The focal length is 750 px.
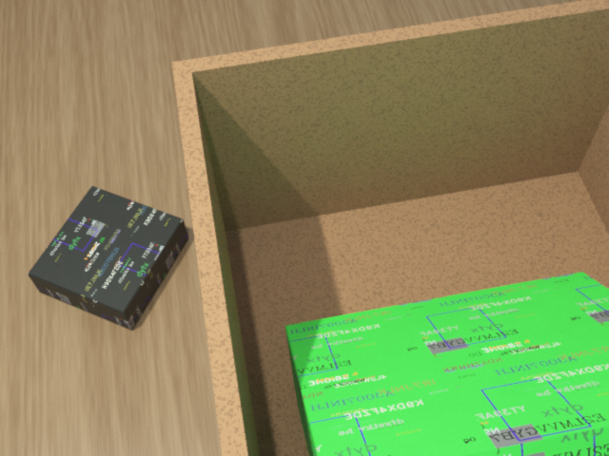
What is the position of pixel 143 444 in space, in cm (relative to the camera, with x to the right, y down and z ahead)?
(-10.4, 13.9, 47.9)

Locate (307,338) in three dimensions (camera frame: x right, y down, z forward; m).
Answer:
(0.002, 0.066, 0.446)

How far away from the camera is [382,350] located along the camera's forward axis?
1.371 feet

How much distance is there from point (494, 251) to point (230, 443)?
303mm

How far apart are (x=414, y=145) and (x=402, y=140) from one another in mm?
12

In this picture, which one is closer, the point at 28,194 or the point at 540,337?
the point at 540,337

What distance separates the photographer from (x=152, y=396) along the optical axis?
0.497 m

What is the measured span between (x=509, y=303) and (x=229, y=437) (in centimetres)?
21.7

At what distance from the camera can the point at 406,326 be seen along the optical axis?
1.455 ft

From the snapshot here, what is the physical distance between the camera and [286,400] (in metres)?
0.490

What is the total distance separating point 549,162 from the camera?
1.865 feet

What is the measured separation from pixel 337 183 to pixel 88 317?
7.95 inches

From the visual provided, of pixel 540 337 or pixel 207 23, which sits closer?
pixel 540 337

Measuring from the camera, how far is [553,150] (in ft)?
1.823

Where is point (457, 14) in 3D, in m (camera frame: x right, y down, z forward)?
(0.142, -0.198, 0.692)

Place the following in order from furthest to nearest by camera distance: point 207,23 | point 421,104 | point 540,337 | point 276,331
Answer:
point 207,23 > point 276,331 > point 421,104 > point 540,337

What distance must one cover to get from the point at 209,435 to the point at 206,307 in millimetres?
171

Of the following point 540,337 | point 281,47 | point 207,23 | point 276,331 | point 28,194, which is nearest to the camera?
point 540,337

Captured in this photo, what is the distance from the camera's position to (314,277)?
540 mm

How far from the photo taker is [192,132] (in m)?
0.399

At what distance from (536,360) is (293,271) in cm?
20.8

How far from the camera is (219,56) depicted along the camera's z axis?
0.430 meters
